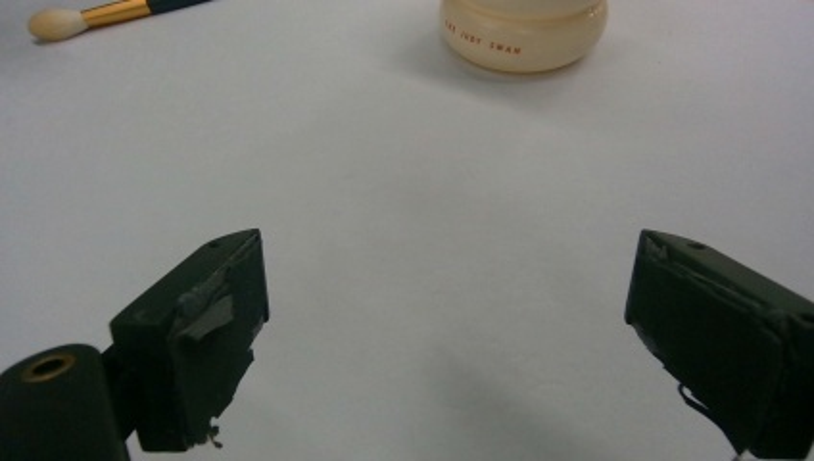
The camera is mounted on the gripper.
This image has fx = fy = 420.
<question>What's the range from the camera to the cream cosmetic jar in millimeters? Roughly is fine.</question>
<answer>232 mm</answer>
